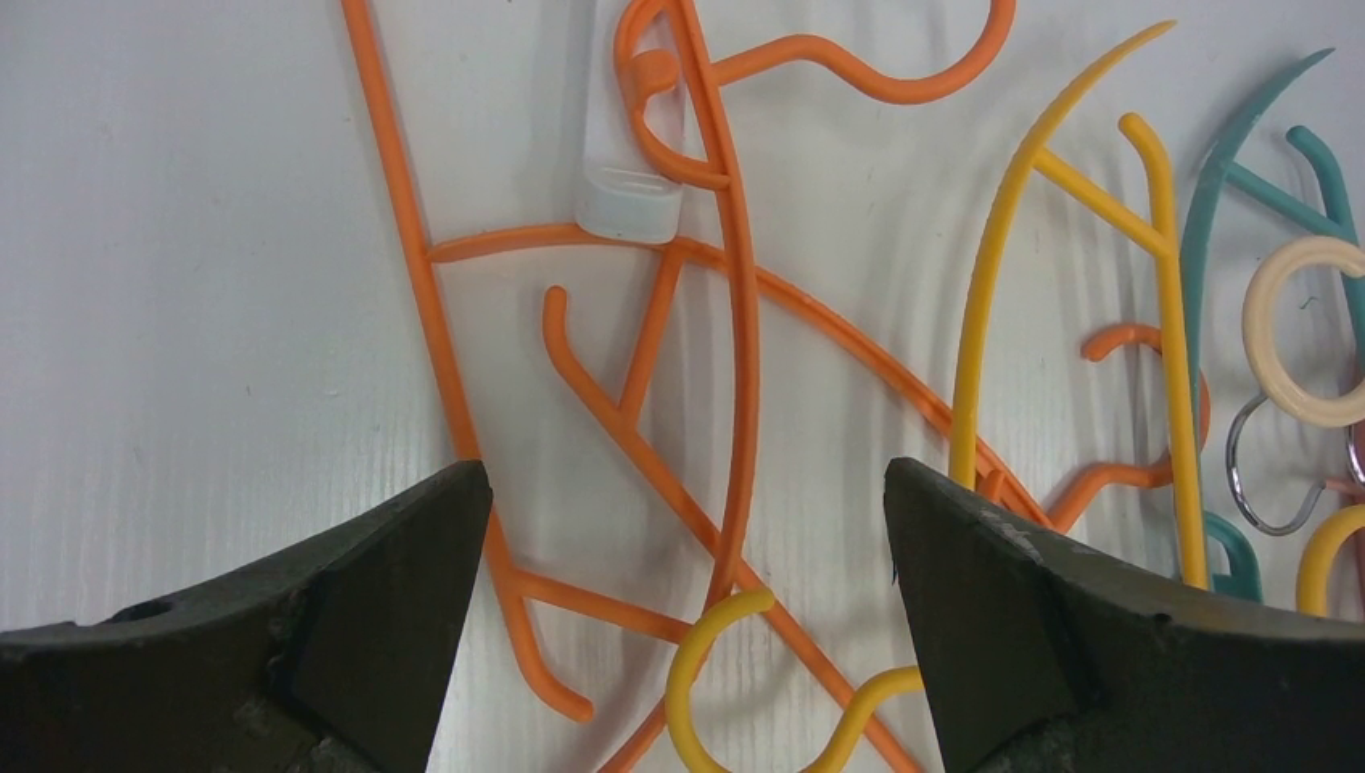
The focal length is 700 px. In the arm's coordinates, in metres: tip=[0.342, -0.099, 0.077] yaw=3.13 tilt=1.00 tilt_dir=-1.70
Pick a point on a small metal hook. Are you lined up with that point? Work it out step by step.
Small metal hook: at (1291, 527)
Spot straight below the gripper: (651, 473)
Error right in the picture ≈ 0.239 m
Error up in the picture ≈ -0.023 m
Picture right, in the arm's axes = (cos(yaw), sin(yaw)) = (cos(3.13), sin(3.13)) = (-1.000, 0.012)
Picture up, in the arm's axes = (-sin(yaw), cos(yaw)) = (-0.012, -1.000)
Move = error right · picture right + error up · picture up = 0.239 · (-1.000, 0.012) + (-0.023) · (-0.012, -1.000) = (-0.239, 0.026) m
New position = tip + move = (0.342, -0.099) + (-0.239, 0.026) = (0.103, -0.073) m
Distance to move = √((-0.239)² + 0.026²) = 0.240 m
Lined up (within 0.02 m)? 0.240 ≥ 0.02, so no
